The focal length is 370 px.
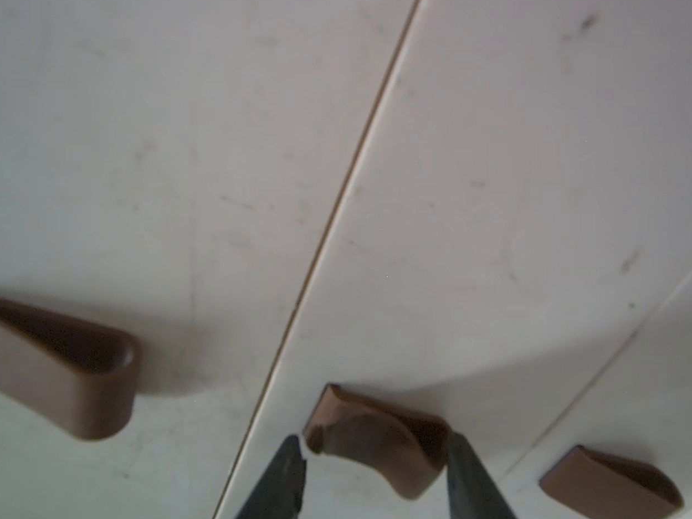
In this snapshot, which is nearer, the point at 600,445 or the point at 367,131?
the point at 367,131

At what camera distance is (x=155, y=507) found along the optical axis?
12.8 centimetres

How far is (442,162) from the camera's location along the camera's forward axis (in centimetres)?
6.2

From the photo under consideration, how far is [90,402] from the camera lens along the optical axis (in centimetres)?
8.3

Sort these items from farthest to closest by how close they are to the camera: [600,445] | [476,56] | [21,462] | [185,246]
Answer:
[21,462] → [600,445] → [185,246] → [476,56]

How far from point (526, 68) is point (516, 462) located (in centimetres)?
9.3

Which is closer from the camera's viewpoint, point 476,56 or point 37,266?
point 476,56

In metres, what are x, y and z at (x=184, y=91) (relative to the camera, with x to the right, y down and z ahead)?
(-0.025, -0.024, 0.058)

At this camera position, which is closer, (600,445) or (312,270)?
(312,270)

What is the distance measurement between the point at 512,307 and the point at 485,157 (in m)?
0.03

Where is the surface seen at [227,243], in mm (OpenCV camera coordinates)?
(-22, -3, 72)

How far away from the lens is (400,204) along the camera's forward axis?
2.61 inches

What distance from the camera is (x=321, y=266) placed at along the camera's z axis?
7.4 centimetres

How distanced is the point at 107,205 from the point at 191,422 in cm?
6.0

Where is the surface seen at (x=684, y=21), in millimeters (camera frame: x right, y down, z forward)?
(49, -32, 49)

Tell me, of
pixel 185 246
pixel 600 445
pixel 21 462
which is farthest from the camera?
pixel 21 462

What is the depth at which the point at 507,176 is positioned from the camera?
0.06 meters

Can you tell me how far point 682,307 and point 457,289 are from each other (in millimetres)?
48

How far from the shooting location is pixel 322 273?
2.94 inches

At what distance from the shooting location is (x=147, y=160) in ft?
0.21

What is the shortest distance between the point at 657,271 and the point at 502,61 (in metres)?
0.05

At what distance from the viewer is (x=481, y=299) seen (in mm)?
76

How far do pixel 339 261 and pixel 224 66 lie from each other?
3.6 cm
